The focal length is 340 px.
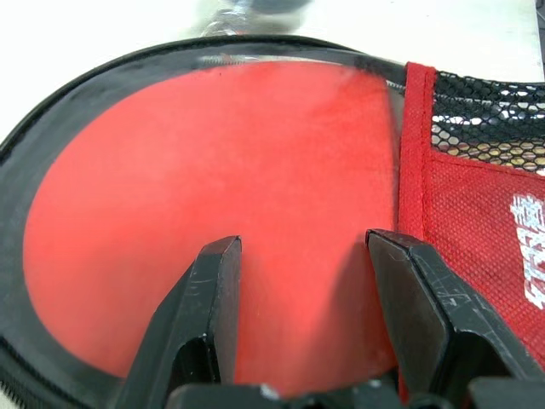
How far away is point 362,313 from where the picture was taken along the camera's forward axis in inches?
3.95

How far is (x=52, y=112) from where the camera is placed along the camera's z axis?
14.7cm

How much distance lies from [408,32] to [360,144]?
9.7 centimetres

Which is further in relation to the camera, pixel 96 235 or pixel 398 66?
pixel 398 66

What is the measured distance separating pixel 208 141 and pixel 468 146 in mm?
101

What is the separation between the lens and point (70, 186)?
0.424 ft

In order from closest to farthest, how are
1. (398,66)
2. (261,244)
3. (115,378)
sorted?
(115,378) → (261,244) → (398,66)

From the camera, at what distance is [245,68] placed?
0.17 m

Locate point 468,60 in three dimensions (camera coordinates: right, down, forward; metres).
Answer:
(0.103, -0.076, 0.175)

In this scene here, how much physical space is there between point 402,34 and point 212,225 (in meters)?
0.15

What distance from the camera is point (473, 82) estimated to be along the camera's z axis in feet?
0.44

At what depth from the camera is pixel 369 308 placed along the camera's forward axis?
101 millimetres

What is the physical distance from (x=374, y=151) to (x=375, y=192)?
20 millimetres

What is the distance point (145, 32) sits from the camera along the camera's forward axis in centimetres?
18.6

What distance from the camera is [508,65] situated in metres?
0.17

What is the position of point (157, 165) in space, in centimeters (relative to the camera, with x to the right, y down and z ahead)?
(-4.6, -1.6, 13.5)

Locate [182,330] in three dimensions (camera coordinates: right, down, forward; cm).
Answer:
(-1.7, 2.3, 6.3)

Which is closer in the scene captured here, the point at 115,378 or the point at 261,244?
the point at 115,378

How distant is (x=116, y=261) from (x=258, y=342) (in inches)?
2.13

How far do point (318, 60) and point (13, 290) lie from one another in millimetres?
158

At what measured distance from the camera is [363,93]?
0.15 meters

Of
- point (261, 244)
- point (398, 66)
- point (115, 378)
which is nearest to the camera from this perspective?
point (115, 378)
